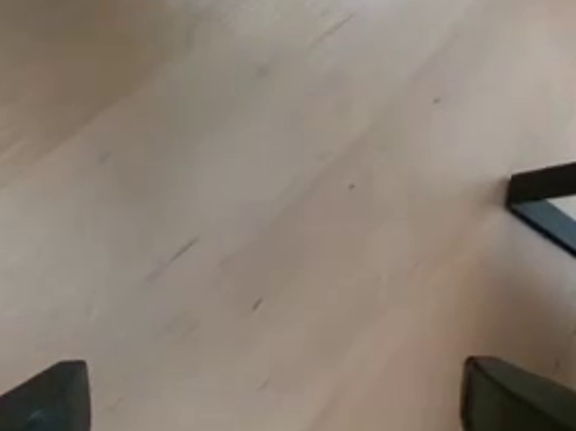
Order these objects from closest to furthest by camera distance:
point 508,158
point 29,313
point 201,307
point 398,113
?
point 29,313 → point 201,307 → point 398,113 → point 508,158

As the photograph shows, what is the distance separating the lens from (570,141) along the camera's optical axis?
0.898 ft

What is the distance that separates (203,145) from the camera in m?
0.170

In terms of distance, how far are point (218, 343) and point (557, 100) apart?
169mm

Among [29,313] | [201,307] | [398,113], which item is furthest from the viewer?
[398,113]

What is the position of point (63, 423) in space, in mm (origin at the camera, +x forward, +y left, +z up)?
(88, 29, -27)

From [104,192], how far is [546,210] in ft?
0.535

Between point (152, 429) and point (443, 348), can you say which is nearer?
point (152, 429)

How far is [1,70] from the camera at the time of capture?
14.1 cm

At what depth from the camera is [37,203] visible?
0.466 ft

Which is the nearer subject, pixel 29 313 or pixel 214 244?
pixel 29 313

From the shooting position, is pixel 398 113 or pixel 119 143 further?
pixel 398 113

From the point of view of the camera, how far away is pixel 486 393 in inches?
3.95

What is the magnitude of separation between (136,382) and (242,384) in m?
0.029

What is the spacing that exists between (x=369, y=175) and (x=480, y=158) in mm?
51

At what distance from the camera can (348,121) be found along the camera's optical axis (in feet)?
0.664

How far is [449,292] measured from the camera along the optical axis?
22.2cm

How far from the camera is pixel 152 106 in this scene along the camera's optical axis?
0.534 ft

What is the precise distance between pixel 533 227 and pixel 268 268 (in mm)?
116

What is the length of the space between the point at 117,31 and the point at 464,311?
135mm

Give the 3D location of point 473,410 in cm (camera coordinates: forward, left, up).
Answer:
(10.4, -2.7, -2.9)

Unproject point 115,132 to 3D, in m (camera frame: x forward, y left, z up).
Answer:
(0.156, 0.039, 0.018)

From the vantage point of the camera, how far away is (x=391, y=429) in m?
0.200
